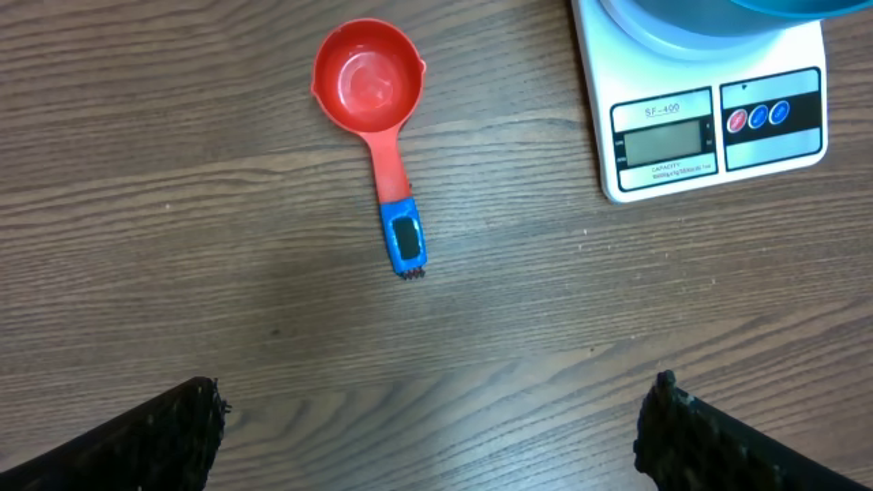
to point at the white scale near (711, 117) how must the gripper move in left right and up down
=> right: 6.9 in / up: 0.9 in
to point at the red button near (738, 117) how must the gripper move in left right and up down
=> right: 7.7 in / up: 0.9 in
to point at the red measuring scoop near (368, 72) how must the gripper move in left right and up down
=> left: 1.7 in / up: 1.9 in
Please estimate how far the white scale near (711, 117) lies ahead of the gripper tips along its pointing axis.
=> 8.6 in
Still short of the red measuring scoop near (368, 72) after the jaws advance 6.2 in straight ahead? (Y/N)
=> Y
